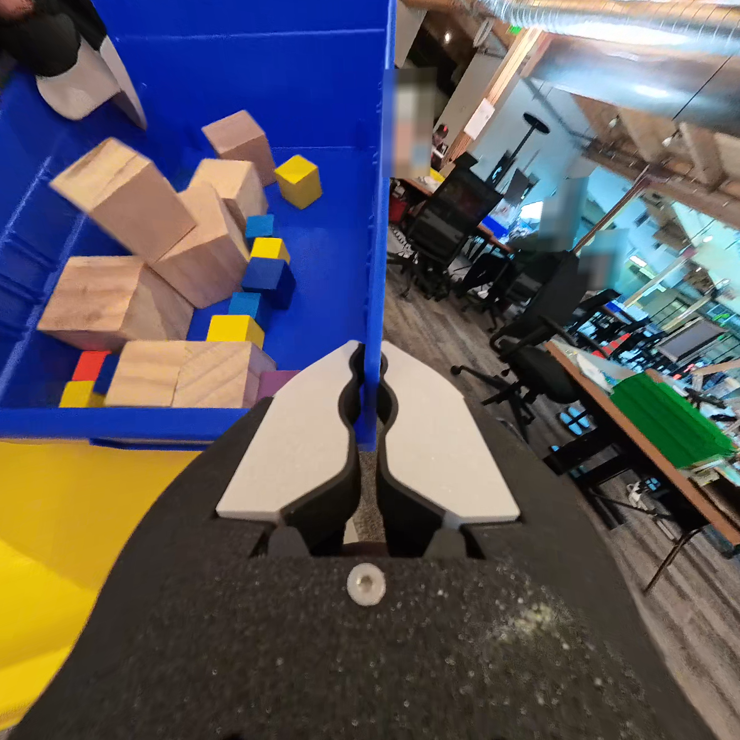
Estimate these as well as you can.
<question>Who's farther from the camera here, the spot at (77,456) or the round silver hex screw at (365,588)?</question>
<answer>The spot at (77,456), it's more distant.</answer>
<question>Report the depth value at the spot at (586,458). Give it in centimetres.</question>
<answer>Roughly 113.8cm from the viewpoint.</answer>
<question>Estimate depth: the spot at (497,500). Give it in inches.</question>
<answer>I'd estimate 2.6in.</answer>
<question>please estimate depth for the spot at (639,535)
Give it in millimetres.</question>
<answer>The camera is 2007mm from the spot at (639,535).</answer>
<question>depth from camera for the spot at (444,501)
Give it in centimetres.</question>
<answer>Looks like 6.6cm.</answer>
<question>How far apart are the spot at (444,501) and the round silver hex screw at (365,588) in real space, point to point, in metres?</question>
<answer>The distance is about 0.023m.</answer>
